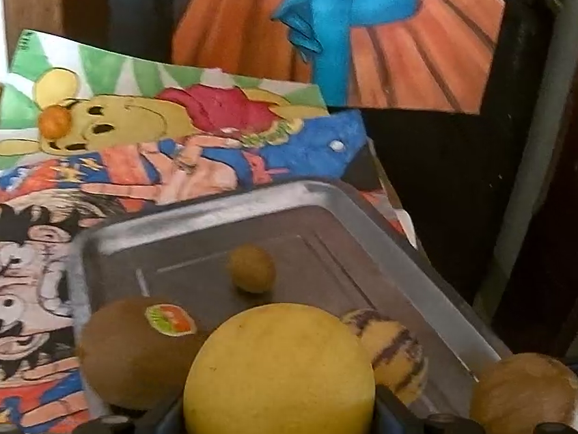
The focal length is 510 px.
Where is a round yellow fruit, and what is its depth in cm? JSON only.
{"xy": [277, 403], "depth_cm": 12.0}
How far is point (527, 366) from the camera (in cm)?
17.1
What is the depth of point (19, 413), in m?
0.218
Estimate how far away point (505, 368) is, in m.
0.177
